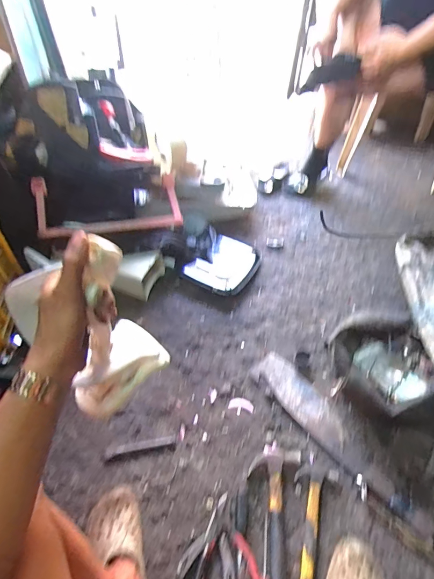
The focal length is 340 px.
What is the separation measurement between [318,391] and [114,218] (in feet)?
2.745

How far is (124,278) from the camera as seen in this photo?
0.996m

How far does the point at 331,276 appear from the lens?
1.212m

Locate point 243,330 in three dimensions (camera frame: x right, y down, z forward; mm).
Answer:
(82, 130, 1085)

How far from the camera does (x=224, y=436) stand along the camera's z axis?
0.878 metres

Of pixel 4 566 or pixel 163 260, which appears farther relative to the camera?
pixel 163 260

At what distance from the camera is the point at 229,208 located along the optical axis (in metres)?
1.344

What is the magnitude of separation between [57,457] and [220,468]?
1.280 ft

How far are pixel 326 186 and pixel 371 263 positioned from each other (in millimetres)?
460

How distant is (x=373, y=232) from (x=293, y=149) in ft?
3.897

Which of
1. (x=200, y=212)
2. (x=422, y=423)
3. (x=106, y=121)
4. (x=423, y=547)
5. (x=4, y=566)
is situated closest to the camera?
(x=4, y=566)

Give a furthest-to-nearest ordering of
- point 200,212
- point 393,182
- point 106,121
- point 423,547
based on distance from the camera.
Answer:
point 393,182 → point 200,212 → point 106,121 → point 423,547

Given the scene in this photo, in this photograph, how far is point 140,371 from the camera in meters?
0.507

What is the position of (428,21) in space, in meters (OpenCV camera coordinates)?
(0.625, -0.792, 1.016)

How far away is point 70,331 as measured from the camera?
344 mm

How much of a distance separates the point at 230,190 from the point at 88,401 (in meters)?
1.127

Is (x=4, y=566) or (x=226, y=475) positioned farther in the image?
(x=226, y=475)

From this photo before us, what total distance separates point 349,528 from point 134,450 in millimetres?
517

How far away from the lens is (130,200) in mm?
1210

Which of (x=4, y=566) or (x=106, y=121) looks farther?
(x=106, y=121)

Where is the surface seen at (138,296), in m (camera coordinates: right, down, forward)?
(-0.248, 0.023, 1.088)

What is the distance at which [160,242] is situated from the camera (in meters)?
1.127

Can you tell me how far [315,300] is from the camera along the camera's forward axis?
114.7 centimetres
